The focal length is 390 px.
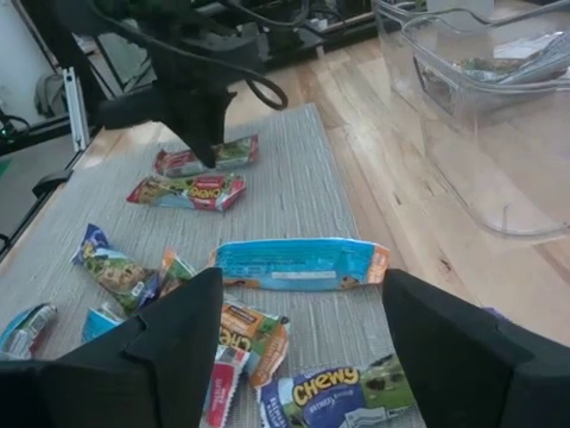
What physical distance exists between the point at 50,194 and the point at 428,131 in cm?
49.2

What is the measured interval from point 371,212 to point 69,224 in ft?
1.106

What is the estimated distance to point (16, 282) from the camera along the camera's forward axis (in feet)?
1.179

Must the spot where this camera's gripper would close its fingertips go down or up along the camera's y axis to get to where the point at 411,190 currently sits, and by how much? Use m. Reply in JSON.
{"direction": "up", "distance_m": 0.038}

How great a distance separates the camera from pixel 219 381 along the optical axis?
20.7 centimetres

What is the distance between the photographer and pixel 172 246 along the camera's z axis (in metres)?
0.346

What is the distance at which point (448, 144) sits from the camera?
1.182ft

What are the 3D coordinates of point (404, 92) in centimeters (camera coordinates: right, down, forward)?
(14.2, -14.5, 46.5)

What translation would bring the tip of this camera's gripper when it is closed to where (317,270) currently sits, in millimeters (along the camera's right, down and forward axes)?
(16, 19, 149)

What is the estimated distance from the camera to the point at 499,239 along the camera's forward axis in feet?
0.862

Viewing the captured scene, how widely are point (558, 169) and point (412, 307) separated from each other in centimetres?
24.4

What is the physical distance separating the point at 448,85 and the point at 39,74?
4.253m

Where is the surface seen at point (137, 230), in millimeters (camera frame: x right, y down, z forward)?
(-150, 16, 383)

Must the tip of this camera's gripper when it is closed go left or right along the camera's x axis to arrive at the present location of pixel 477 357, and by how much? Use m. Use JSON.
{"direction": "right", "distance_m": 0.028}

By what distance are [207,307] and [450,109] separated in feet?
0.832

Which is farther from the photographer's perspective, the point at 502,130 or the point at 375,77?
the point at 375,77

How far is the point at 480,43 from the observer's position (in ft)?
1.357

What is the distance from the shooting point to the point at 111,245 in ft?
1.155

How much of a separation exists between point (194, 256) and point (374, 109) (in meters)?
0.276

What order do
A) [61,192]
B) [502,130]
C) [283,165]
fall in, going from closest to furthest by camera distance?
[502,130]
[283,165]
[61,192]

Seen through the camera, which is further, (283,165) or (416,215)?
(283,165)

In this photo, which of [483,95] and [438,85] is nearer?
[483,95]

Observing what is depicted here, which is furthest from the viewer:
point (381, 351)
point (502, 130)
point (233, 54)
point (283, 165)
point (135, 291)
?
point (283, 165)

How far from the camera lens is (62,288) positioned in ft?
1.095

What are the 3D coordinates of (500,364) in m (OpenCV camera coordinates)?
(0.034, 0.024, 0.062)

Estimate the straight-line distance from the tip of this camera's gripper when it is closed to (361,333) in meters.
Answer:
0.138

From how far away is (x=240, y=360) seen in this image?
21.1cm
